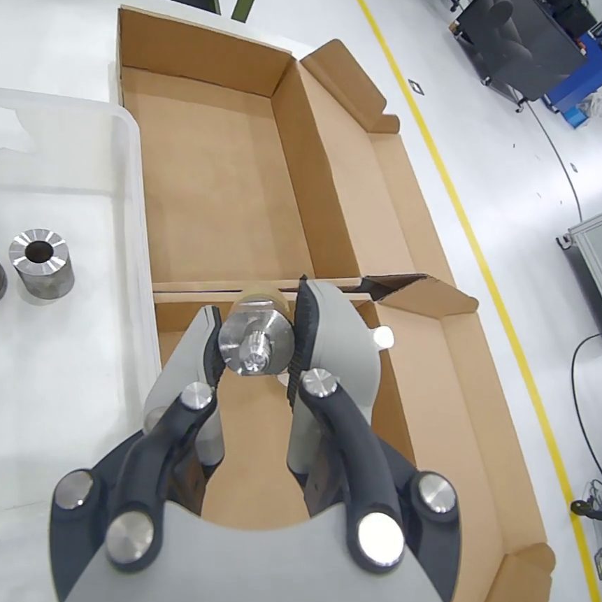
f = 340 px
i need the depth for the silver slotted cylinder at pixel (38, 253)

roughly 25.0 cm

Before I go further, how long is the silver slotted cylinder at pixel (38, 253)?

roughly 5.7 cm

